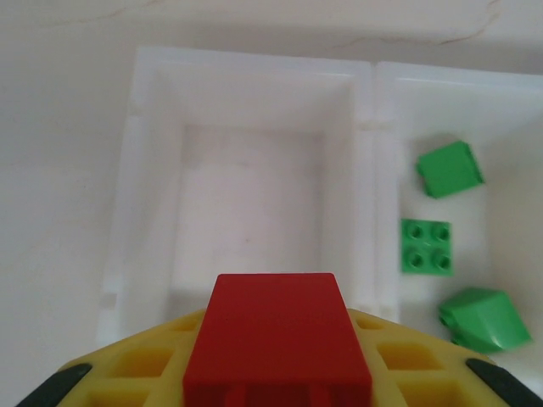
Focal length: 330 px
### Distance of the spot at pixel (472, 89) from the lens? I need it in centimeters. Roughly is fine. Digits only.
17

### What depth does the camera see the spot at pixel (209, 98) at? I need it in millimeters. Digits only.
199

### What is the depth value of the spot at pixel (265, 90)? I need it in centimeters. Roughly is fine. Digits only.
18

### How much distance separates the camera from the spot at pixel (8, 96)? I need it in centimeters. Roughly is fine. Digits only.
24

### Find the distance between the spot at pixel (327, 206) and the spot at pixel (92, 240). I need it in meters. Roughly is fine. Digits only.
0.16

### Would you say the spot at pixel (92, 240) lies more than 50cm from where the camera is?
no

